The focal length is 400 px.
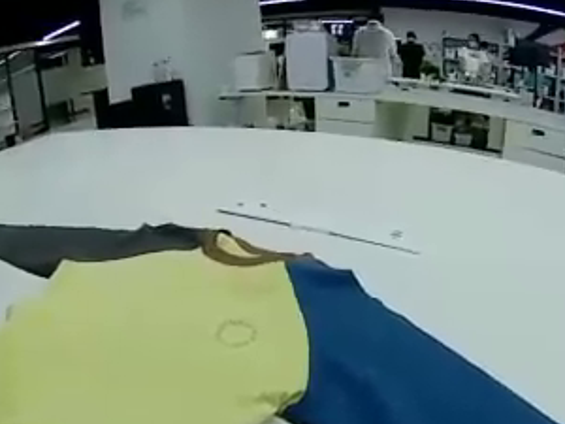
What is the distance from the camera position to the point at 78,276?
379 mm

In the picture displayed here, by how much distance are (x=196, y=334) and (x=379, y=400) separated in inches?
5.98

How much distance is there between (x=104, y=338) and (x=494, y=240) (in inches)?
18.09

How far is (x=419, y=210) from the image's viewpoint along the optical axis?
56.0 centimetres

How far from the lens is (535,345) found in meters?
0.273

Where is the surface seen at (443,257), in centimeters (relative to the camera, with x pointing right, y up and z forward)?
(18.3, -4.7, 42.3)

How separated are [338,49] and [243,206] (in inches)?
87.24

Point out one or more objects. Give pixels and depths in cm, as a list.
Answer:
- yellow long-sleeved cloth garment (147, 368): 25.7 cm
- broad white table (533, 255): 42.2 cm

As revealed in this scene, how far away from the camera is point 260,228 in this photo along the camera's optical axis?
0.507 meters

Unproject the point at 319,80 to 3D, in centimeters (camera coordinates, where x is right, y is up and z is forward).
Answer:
(23.9, 83.9, 242.3)

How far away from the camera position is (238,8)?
307.8 cm

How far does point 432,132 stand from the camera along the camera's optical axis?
14.740 feet

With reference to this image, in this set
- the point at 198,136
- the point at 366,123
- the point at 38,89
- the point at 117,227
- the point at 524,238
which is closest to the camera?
the point at 524,238

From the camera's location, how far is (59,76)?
5396 millimetres

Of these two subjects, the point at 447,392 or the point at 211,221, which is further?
the point at 211,221

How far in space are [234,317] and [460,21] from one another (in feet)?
21.838

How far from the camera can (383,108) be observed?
235.0 centimetres

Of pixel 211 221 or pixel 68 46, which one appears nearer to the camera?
pixel 211 221
